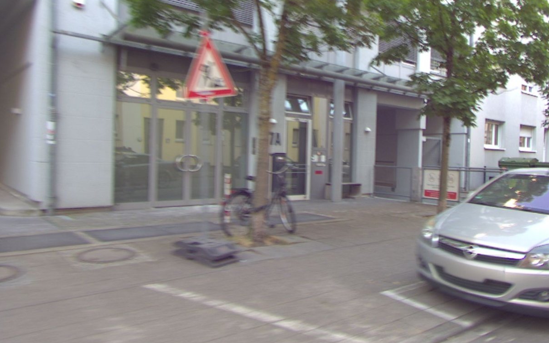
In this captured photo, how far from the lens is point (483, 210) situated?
4943 mm

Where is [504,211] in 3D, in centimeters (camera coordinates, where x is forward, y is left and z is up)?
(477, -247, -42)

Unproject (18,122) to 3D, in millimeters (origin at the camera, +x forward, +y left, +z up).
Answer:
(10701, 5910, 1084)

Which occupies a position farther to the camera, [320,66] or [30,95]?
[320,66]

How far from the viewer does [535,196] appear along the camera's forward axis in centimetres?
503

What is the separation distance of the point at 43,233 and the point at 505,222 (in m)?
6.33

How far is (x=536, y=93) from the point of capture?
22611mm

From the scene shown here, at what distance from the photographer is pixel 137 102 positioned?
1017 cm

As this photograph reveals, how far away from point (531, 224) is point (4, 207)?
29.4 feet

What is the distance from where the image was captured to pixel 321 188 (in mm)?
13480

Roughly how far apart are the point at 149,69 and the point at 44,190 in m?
3.31

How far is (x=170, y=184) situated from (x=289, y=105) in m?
5.82

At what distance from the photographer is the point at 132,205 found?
1018cm

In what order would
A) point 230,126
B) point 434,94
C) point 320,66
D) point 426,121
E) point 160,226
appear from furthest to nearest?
point 426,121 > point 320,66 > point 230,126 > point 434,94 > point 160,226

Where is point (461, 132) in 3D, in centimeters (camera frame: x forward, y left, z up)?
(1888, -797, 161)

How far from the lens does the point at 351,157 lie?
14.3m

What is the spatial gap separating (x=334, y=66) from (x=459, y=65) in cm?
366

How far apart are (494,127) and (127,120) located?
55.7 feet

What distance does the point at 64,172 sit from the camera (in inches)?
362

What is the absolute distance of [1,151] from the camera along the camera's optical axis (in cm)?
1268

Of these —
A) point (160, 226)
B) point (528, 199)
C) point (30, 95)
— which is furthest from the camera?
point (30, 95)

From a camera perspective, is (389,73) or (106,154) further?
(389,73)

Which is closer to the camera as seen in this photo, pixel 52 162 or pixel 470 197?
pixel 470 197
